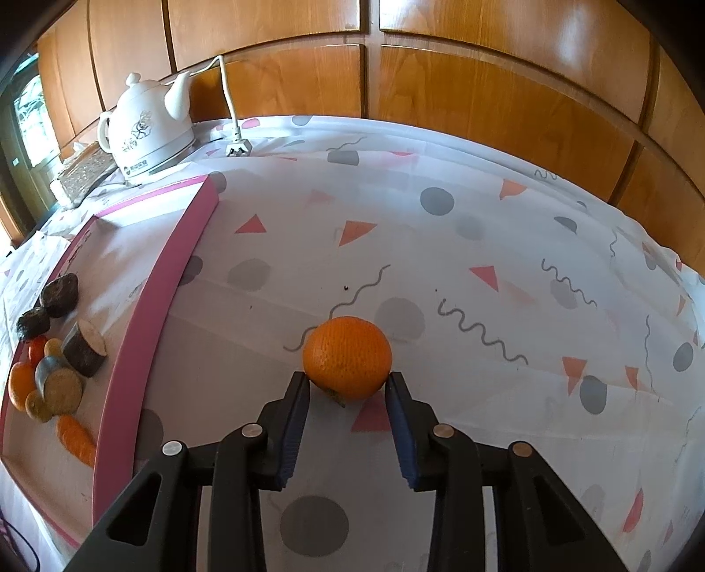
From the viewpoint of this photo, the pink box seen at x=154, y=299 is 13 cm away.
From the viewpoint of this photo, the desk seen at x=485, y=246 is 19 cm away.
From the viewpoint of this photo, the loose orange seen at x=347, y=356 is 11 cm away.
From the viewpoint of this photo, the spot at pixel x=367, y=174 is 23 cm away.
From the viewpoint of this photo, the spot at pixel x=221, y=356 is 14 cm away.
